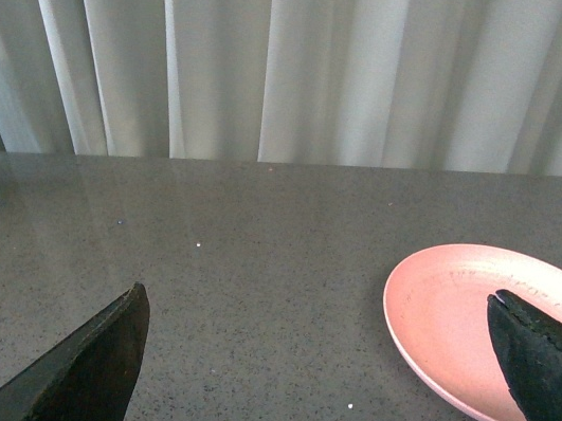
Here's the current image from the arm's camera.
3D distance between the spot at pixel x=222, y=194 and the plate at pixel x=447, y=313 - 361 mm
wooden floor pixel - Not in this picture
